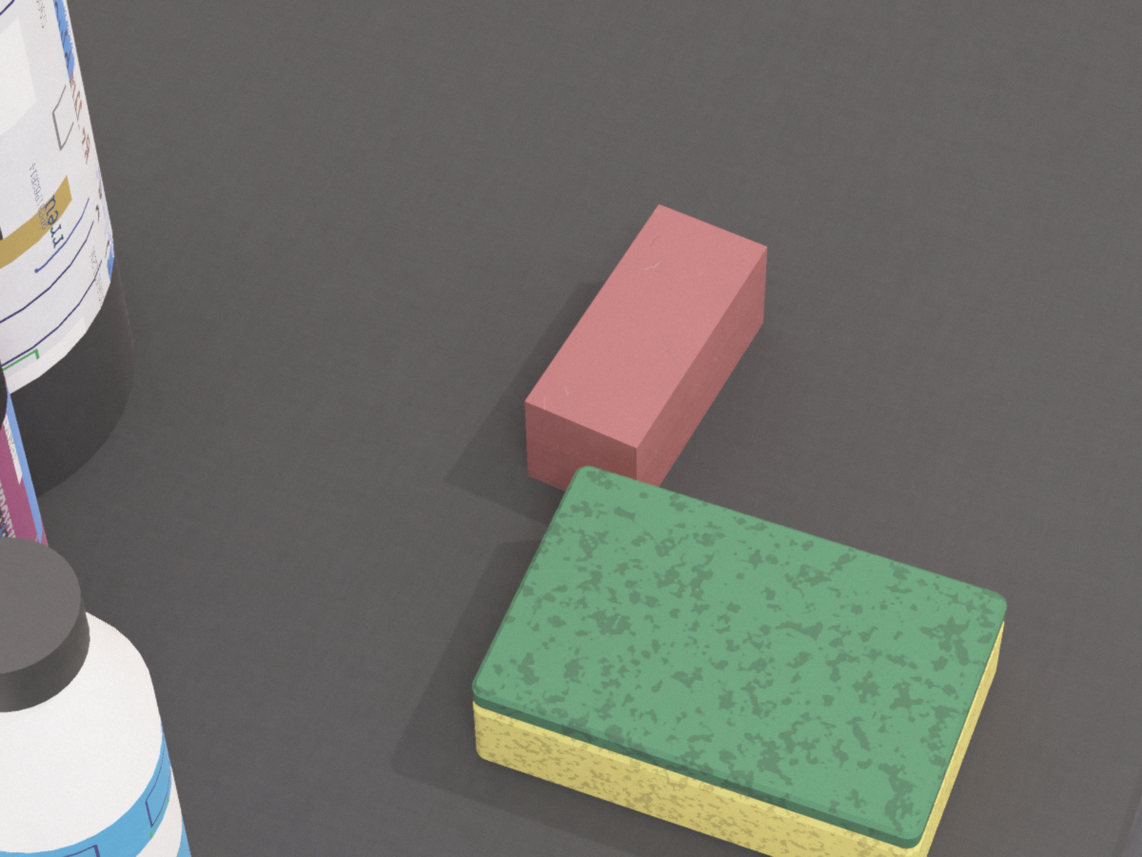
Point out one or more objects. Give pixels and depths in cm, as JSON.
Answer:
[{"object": "block", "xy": [648, 353], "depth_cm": 72.9}]

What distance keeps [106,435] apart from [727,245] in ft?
0.501

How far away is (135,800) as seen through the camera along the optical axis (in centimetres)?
61.1

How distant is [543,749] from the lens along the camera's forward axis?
0.683 metres

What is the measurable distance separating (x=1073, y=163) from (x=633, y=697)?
20.9 centimetres

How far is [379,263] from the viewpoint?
0.784 m

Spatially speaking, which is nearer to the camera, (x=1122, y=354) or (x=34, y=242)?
(x=34, y=242)

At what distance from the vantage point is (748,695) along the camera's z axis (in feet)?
2.212

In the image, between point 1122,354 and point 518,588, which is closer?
point 518,588

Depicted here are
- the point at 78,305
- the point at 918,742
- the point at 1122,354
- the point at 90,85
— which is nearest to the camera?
the point at 918,742

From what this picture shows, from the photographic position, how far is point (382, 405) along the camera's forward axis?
75.7cm

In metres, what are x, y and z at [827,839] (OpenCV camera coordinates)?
(0.054, 0.086, 0.666)

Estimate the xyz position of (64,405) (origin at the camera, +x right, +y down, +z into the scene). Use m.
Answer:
(-0.115, -0.005, 0.728)

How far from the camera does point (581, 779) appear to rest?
687 mm

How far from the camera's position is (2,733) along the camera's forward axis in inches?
23.08

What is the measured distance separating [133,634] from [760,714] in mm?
147

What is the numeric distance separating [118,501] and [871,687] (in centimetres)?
18.5

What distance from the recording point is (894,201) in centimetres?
79.3
